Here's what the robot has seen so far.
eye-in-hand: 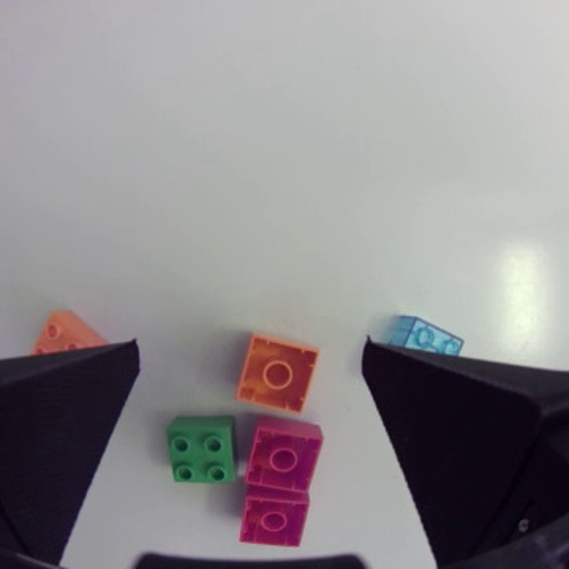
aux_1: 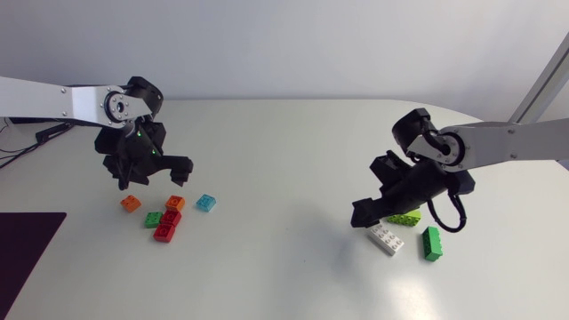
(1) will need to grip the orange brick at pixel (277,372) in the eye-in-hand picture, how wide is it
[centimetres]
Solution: 3.3 centimeters
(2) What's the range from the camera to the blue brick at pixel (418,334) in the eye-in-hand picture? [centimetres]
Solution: 15.2 centimeters
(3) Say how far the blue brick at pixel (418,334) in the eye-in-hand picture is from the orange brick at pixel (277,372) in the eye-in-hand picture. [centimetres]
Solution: 6.9 centimeters
